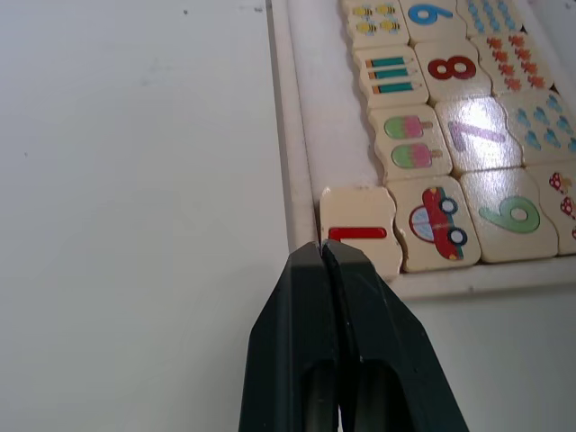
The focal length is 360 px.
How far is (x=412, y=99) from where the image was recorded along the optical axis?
0.15 meters

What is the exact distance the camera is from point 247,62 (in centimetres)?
16.9

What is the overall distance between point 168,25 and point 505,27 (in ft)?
0.55

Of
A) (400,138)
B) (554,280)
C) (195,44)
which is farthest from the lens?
(195,44)

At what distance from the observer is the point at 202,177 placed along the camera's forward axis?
5.63 inches

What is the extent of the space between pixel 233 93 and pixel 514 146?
120mm

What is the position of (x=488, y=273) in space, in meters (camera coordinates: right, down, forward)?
(0.069, 0.020, 0.121)

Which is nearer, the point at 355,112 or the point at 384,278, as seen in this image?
the point at 384,278

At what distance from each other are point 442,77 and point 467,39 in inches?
1.19

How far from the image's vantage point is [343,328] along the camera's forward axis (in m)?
0.07

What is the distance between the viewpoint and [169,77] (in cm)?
16.7

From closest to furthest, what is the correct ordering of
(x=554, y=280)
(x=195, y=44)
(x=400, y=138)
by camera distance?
(x=554, y=280), (x=400, y=138), (x=195, y=44)

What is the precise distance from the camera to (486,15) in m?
0.17

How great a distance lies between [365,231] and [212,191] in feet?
0.20

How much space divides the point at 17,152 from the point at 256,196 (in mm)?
108

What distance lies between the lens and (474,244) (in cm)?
12.4

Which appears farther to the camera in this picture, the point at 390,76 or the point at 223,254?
the point at 390,76

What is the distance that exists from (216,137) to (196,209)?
34 millimetres

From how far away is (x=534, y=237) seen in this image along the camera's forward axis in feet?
0.41

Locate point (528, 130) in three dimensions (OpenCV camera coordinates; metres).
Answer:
(0.098, -0.035, 0.143)

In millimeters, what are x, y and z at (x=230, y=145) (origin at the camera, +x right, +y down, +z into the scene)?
(-24, -30, 149)

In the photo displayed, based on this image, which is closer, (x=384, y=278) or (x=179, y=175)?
(x=384, y=278)

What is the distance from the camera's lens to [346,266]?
0.08 m
